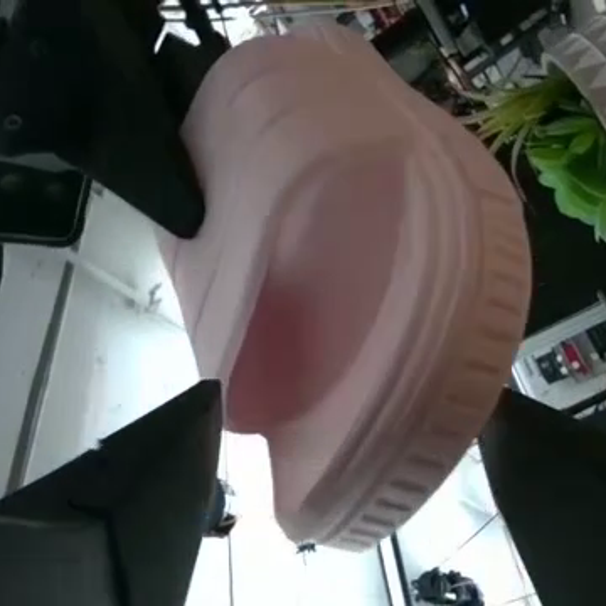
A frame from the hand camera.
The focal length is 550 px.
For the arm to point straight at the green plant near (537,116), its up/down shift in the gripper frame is 5.2 cm up.
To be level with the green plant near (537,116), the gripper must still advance 29.1 cm.
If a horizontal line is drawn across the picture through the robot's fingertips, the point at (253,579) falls below it.
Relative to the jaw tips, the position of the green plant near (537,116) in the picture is higher.
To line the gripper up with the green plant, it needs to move 14.8 cm to the right.
